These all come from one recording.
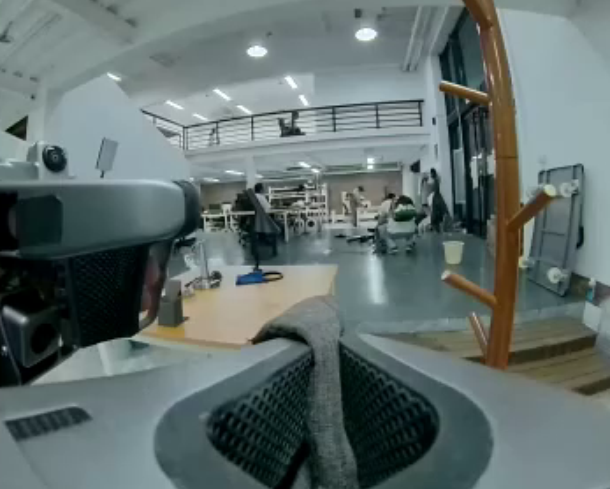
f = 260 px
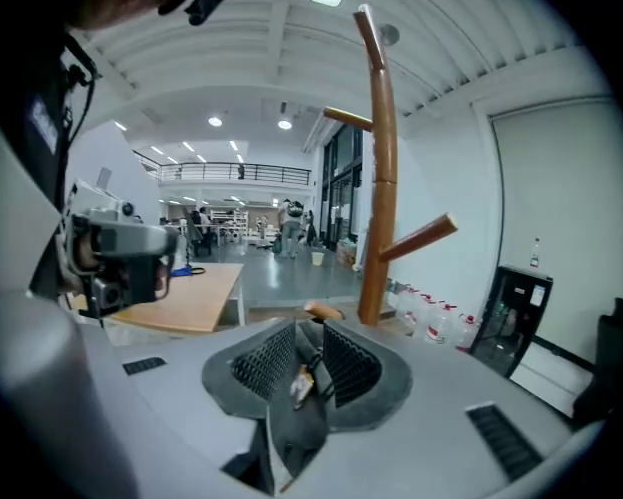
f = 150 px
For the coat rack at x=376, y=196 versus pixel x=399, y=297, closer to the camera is the coat rack at x=376, y=196.
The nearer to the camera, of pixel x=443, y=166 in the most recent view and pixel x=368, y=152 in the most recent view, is pixel x=443, y=166 in the most recent view.
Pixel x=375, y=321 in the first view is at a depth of 2.0 meters.
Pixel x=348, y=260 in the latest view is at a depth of 3.2 meters.
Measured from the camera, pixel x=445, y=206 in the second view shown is 1.4 meters away.
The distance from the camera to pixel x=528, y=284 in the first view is 2.0 meters.
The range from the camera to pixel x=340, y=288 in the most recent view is 2.3 meters.
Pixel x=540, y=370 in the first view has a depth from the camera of 1.2 meters.
